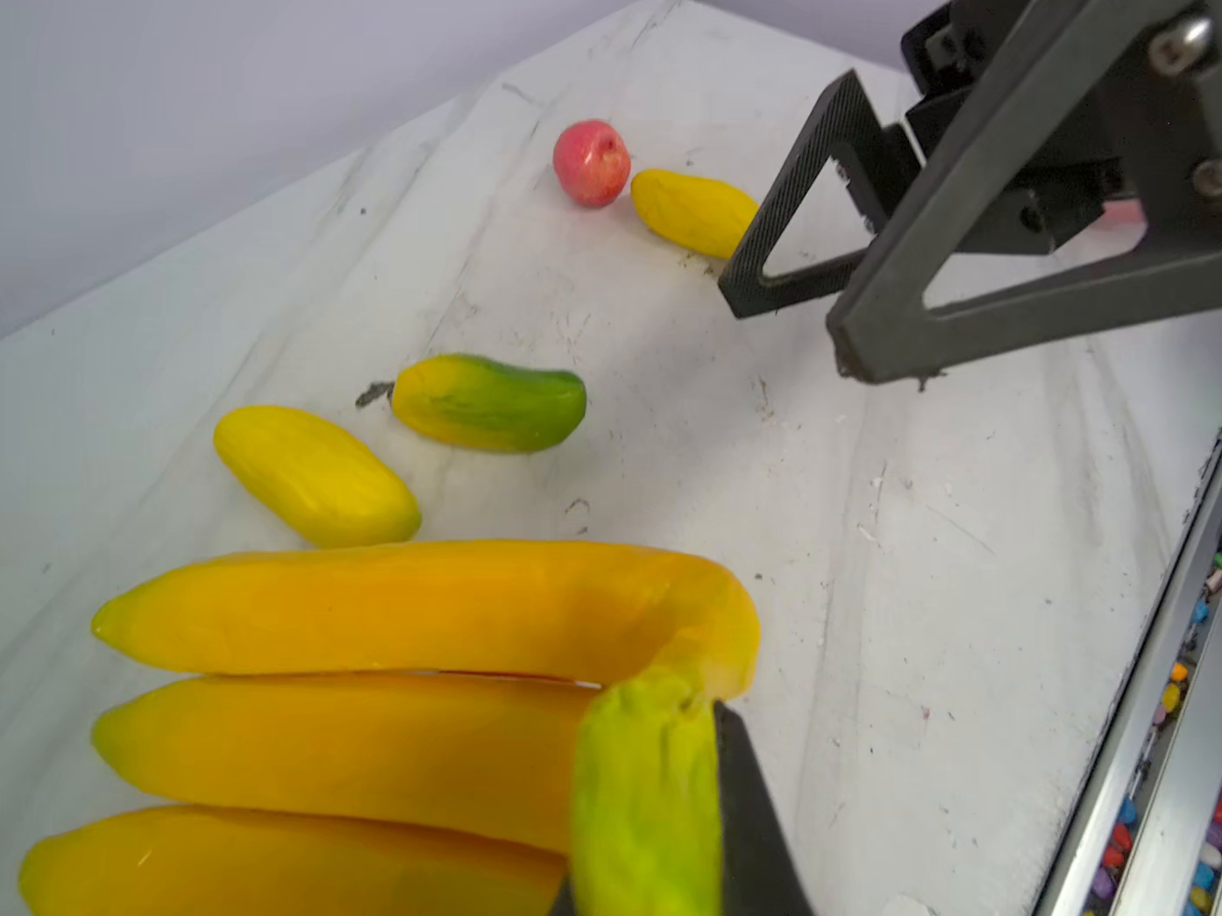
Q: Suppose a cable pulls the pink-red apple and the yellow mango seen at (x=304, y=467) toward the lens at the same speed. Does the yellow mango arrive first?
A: yes
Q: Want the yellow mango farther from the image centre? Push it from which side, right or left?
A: right
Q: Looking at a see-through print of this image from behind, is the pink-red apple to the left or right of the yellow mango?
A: left
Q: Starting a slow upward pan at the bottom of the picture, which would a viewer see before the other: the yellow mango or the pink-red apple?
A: the yellow mango
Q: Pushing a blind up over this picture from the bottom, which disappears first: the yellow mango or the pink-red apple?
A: the yellow mango
